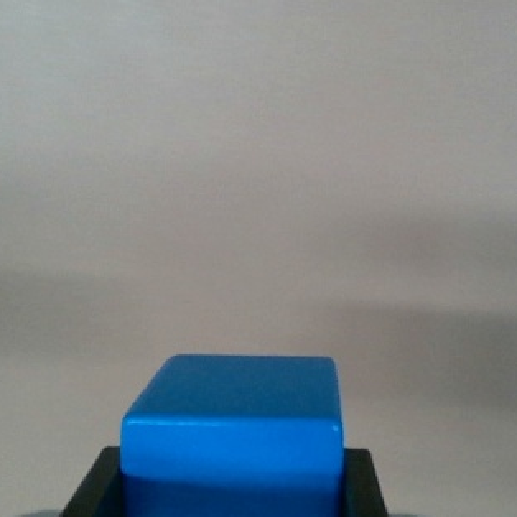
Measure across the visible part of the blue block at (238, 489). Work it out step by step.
Actual span ≈ 4.6 cm
Edge pixels: (125, 487), (339, 491)
Apparent span = sqrt((339 - 125)^2 + (491 - 487)^2) = 214 px
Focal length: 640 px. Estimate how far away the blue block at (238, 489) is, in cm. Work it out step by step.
Distance from the camera = focal length * actual span / apparent span = 640 * 4.6 / 214 = 13.8 cm
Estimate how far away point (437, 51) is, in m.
0.34
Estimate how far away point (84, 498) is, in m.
0.13
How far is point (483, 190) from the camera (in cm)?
35.9
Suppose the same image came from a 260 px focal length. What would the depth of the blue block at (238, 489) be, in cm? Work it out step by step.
Distance from the camera = focal length * actual span / apparent span = 260 * 4.6 / 214 = 5.6 cm
